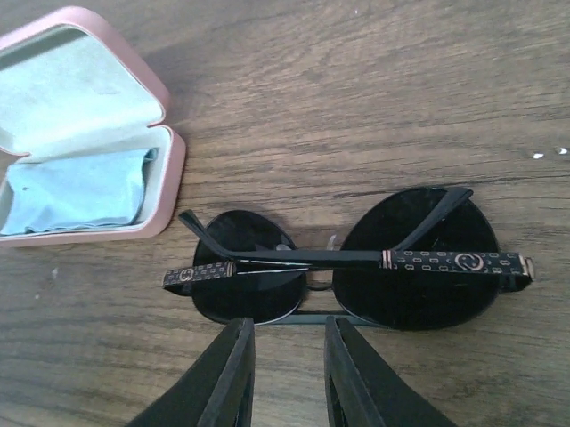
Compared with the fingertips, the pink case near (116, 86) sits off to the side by 10.2 cm to the left.
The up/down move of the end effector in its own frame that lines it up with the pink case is 5.3 cm up.
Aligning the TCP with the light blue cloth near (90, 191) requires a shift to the left.
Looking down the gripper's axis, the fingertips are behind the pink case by 14.2 cm.
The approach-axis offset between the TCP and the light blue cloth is 13.6 cm.
